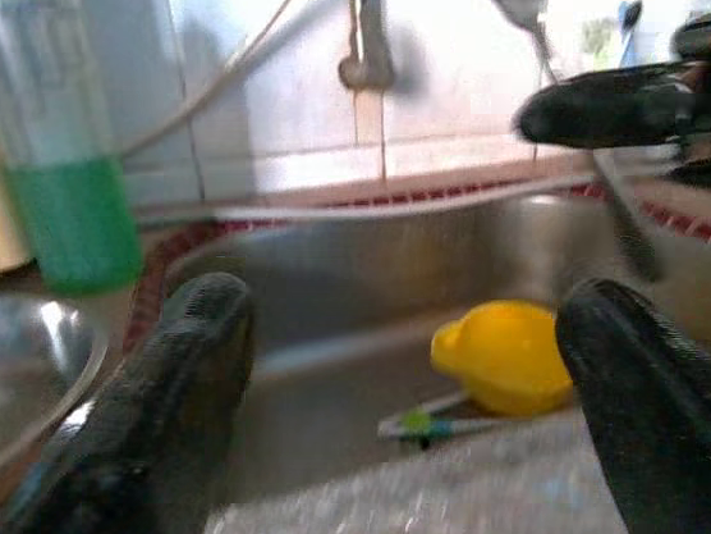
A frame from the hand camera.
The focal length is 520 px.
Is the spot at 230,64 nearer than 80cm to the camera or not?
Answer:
yep
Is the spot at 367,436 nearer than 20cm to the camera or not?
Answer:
nope
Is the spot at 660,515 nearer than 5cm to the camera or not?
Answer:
nope
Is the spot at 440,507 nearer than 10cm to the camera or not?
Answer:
nope
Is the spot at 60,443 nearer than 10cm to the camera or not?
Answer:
yep
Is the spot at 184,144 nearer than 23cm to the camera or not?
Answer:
nope
